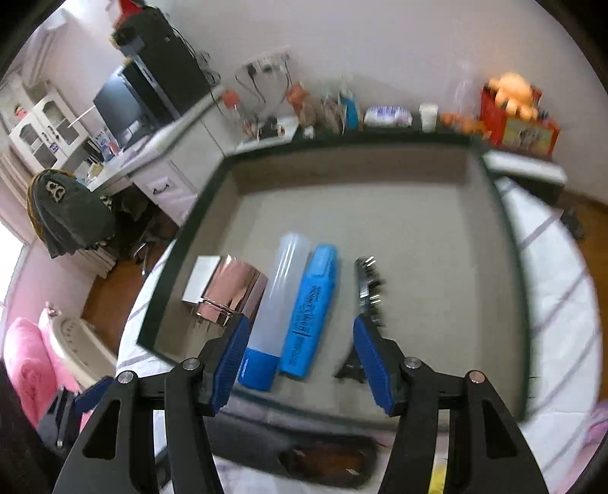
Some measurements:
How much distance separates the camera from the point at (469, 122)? approx. 62.5 cm
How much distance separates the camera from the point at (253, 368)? approx. 15.2 cm
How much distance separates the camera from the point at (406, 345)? approx. 14.4 cm
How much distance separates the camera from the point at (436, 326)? approx. 14.2 cm
